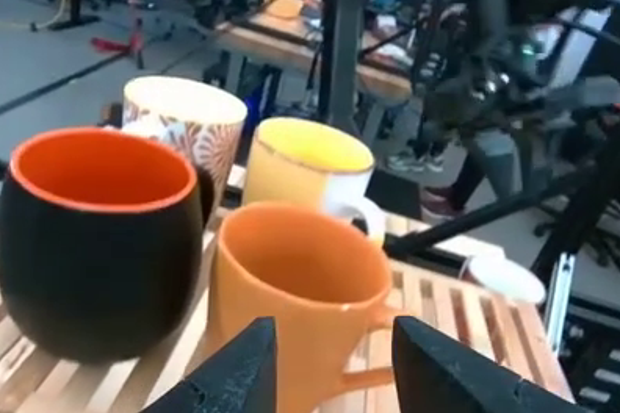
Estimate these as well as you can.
(1) If you pan a magnifier upward starting at the photo's bottom edge, which of the dark mug at column 105, row 210 or the handle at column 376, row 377 does it pass over first?
Solution: The handle
(2) Which side of the dark mug at column 105, row 210 needs a block so the yellow-sided mug at column 318, row 183 can't slide sideways into it, right or left, from the camera's view?
Solution: Right
(3) With y growing downward, would a filter keeping objects whose y is smaller than the y of the orange mug at column 301, row 271 keep the yellow-sided mug at column 318, row 183?
Solution: Yes
(4) Working left-to-right across the frame, which of the dark mug at column 105, row 210 and the handle gets handled last, the dark mug at column 105, row 210 or the handle?
Solution: The handle
